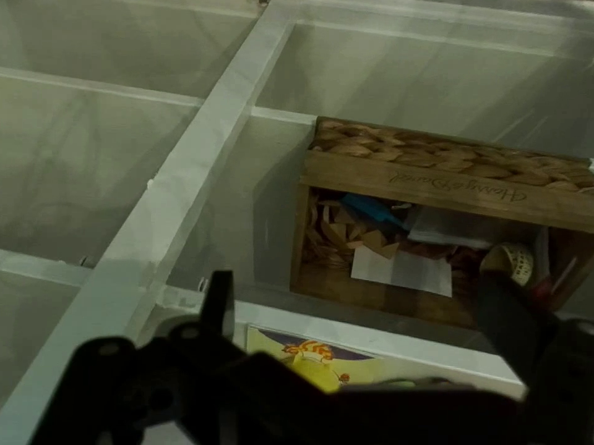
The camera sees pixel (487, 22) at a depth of 27.8 in.
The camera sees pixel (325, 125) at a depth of 20.3 in.
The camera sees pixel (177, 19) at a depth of 31.2 in.
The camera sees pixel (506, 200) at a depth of 17.2 in.
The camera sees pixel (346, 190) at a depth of 17.5 in.
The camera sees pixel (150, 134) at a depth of 23.6 in.
